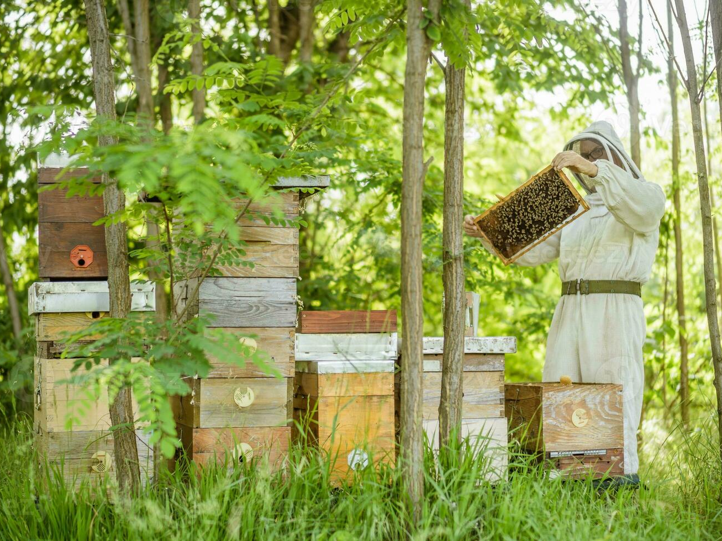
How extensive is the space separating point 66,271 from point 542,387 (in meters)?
2.21

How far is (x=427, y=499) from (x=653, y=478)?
153 cm

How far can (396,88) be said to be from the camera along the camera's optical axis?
8.93 metres

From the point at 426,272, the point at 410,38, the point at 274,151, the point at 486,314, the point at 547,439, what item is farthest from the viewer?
the point at 486,314

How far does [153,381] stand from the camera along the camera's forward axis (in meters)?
2.21

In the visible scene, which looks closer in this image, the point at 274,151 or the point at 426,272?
the point at 274,151

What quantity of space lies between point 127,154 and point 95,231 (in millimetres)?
1278

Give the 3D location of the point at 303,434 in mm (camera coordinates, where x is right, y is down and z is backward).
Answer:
(-235, 670, -2960)

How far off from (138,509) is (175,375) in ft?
2.30

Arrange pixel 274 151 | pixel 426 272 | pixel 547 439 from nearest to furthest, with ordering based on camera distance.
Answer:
pixel 547 439
pixel 274 151
pixel 426 272

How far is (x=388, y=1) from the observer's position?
9.58ft

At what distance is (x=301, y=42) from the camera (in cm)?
688

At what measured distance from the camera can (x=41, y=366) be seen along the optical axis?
10.5 feet

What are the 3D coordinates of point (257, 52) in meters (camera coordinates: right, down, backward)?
(-0.89, -1.89, -6.25)

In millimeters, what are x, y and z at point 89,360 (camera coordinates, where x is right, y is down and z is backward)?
(-904, 298, -2409)

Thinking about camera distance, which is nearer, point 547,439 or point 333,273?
point 547,439

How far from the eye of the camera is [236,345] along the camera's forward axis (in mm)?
2466

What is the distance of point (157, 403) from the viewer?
2154 mm

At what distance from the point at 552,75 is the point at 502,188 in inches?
161

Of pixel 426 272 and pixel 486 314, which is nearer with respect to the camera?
pixel 426 272

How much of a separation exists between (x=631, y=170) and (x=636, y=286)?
1.97ft

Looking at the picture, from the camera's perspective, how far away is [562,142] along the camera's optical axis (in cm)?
1064

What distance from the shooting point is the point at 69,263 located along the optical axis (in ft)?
10.9
